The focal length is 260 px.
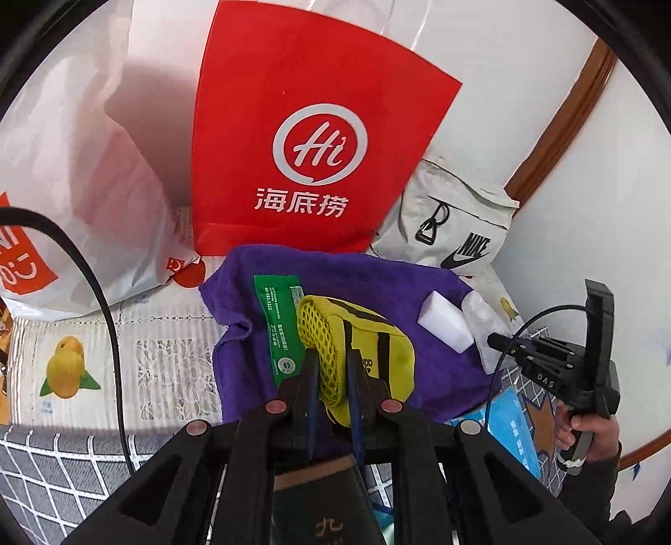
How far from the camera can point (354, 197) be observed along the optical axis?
0.860ft

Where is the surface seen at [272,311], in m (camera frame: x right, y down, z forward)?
(-0.061, 0.021, 0.263)

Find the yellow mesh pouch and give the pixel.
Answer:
[400, 356]

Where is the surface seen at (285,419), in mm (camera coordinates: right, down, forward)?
(-14, 40, 73)

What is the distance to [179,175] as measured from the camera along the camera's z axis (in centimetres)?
29.0

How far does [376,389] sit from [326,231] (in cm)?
23.4

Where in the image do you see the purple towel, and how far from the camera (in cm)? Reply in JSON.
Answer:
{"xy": [378, 277], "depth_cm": 33.8}

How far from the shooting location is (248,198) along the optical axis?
0.761 feet

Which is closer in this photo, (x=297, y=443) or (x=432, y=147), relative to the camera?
(x=297, y=443)

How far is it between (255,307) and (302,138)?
169 mm

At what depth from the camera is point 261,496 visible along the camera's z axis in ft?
0.136

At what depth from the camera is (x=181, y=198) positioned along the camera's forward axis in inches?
12.57

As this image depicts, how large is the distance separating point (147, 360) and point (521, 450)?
424mm

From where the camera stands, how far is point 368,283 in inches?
13.25

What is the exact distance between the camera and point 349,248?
0.333m

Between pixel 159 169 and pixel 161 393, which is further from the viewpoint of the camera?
pixel 159 169

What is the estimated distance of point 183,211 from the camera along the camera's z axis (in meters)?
0.309

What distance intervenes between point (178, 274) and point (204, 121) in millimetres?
167
